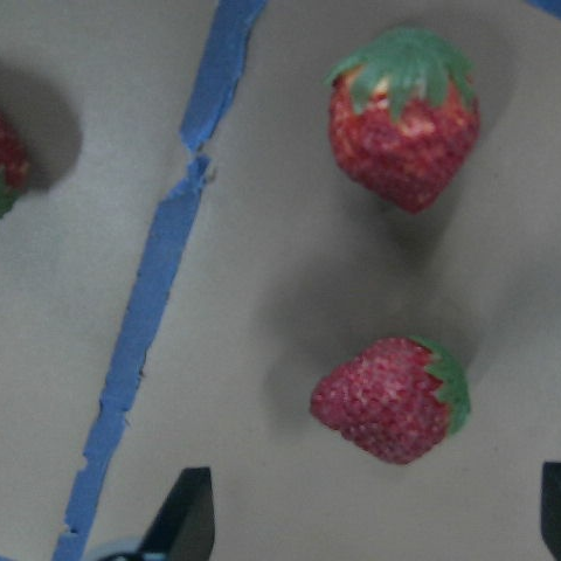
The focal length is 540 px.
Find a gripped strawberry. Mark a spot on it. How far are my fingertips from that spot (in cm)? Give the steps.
Where the fingertips would meet: at (373, 477), depth ≈ 16.0 cm
Gripped strawberry: at (394, 400), depth ≈ 12.7 cm
Forward = object depth - fingertip depth = 12.7 - 16.0 = -3.3 cm
Right of the fingertips ≈ 0.2 cm
Down from the fingertips ≈ -3.0 cm
Distance = sqrt(forward^2 + right^2 + down^2) = sqrt((-3.3)^2 + 0.2^2 + (-3.0)^2) = 4.5 cm
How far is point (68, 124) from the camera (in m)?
0.127
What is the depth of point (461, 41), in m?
0.118
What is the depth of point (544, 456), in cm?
16.6
